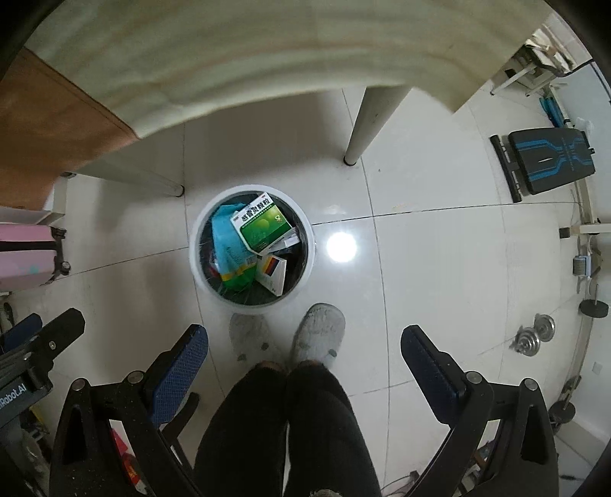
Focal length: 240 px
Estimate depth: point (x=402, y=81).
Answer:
9 inches.
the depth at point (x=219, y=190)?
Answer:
27 inches.
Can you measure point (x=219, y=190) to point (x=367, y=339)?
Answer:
26 inches.
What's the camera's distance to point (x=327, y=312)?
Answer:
27 inches.
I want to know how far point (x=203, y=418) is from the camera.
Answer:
28 inches.
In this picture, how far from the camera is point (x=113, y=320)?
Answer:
28 inches.
